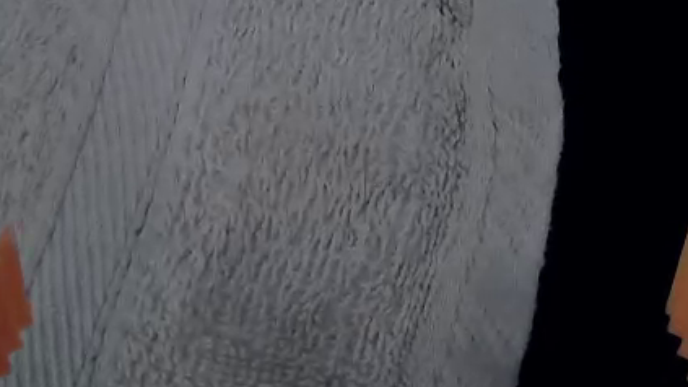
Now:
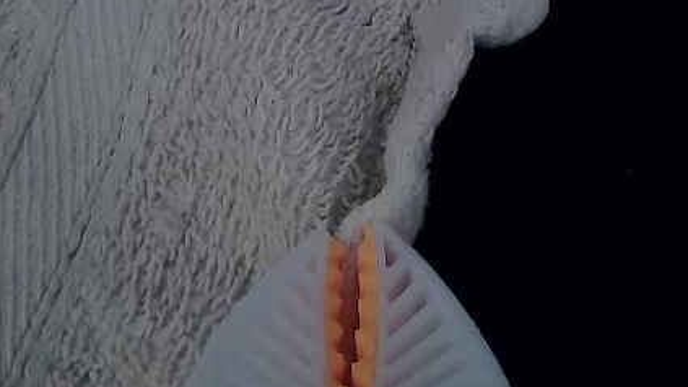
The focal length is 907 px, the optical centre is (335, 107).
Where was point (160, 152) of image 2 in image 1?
[216, 133]
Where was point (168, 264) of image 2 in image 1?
[229, 228]
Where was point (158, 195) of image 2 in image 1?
[216, 171]
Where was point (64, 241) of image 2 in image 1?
[130, 219]
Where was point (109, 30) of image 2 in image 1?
[159, 31]
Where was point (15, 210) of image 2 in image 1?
[86, 195]
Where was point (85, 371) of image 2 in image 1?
[154, 331]
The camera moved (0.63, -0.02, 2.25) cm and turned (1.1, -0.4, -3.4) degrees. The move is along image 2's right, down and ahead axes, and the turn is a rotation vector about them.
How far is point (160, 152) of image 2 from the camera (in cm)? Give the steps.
Match in image 1: (216, 133)
Lens distortion: small
Without the rotation = (216, 133) rotated by (-1.1, 0.4, 3.4) degrees = (221, 143)
Disparity in x = 221 − 160 = 61 px
Pixels from centre = 221 − 335 = -114 px
Depth = (focal length × move right − pixels from centre × move ahead) ÷ disparity = (907 × 0.63 − (-114) × 2.25) ÷ 61 = (571.41 − (-256.5)) ÷ 61 = 827.91 ÷ 61 = 13.6 cm
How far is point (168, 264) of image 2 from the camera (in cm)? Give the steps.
Match in image 1: (229, 228)
Lens distortion: small
Without the rotation = (229, 228) rotated by (-1.1, 0.4, 3.4) degrees = (228, 239)
Disparity in x = 228 − 168 = 60 px
Pixels from centre = 228 − 335 = -107 px
Depth = (focal length × move right − pixels from centre × move ahead) ÷ disparity = (907 × 0.63 − (-107) × 2.25) ÷ 60 = (571.41 − (-240.75)) ÷ 60 = 812.16 ÷ 60 = 13.5 cm
